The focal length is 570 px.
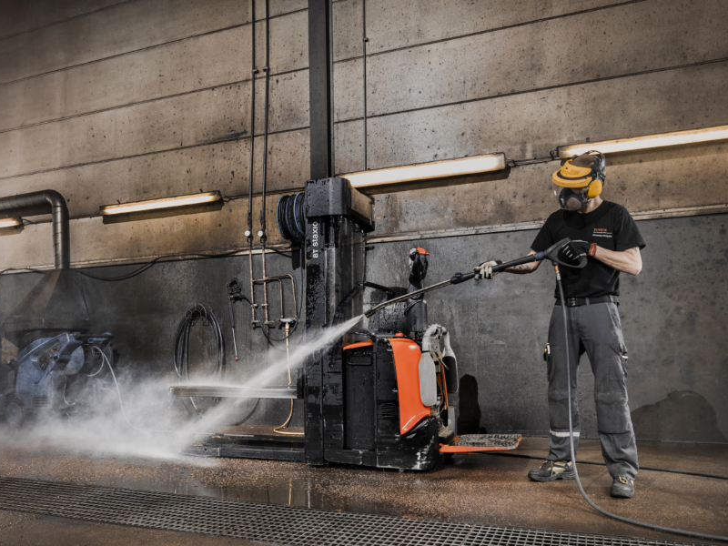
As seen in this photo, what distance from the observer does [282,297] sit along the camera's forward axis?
6420 millimetres

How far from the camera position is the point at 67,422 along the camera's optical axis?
6.15m

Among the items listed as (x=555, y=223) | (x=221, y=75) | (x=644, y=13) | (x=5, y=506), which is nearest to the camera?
(x=5, y=506)

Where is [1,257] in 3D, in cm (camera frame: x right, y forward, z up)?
(-516, 795, 23)

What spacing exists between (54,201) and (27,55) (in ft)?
7.91

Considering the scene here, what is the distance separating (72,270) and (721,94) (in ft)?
24.5

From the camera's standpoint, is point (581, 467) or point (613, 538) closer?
point (613, 538)

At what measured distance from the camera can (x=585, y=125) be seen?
5574 mm

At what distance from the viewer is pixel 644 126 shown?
5406 millimetres

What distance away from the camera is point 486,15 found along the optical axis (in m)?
5.94

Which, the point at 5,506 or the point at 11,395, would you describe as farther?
the point at 11,395

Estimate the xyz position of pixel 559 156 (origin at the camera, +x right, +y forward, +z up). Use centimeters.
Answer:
(186, 555, 111)

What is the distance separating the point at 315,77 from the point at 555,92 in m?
2.39

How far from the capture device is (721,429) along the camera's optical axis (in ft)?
16.6

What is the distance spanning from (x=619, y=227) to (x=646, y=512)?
1601 millimetres

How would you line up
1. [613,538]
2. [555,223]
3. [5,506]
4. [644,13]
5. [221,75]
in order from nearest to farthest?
[613,538] → [5,506] → [555,223] → [644,13] → [221,75]

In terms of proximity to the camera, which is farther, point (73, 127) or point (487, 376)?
point (73, 127)

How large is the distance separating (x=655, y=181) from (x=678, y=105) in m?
0.72

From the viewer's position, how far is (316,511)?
3.07 meters

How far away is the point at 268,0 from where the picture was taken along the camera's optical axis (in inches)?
266

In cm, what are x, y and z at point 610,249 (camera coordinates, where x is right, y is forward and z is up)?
(148, 353, 14)

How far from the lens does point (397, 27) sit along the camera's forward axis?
246 inches

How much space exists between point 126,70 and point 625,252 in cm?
662
